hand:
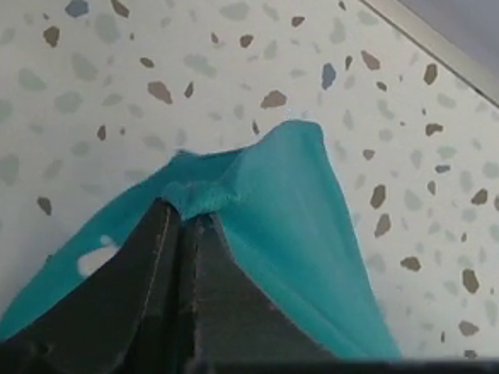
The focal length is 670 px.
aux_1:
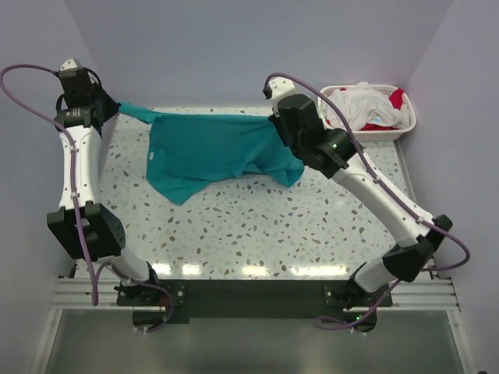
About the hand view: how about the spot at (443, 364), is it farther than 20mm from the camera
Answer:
Yep
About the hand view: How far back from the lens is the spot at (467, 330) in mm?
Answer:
565mm
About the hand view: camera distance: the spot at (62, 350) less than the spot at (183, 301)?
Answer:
Yep
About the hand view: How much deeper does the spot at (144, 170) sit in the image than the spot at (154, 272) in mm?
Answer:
351mm
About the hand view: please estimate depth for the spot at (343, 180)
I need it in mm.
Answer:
520mm
